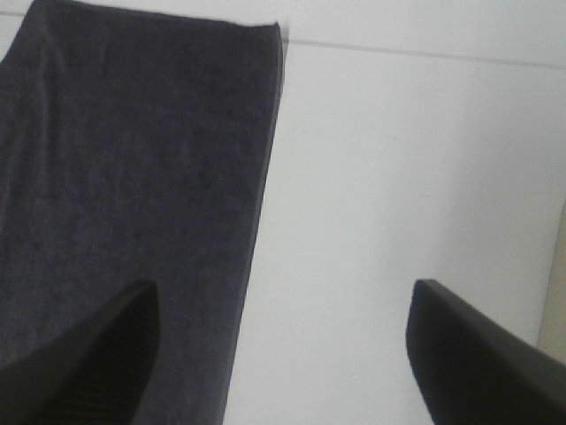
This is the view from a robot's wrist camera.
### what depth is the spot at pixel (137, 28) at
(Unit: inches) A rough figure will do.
19

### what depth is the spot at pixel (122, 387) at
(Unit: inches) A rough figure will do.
4

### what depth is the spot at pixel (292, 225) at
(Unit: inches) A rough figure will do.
16

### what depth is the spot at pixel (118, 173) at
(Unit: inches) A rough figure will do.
17

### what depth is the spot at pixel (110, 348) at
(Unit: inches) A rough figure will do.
4

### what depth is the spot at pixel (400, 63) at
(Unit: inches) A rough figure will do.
17

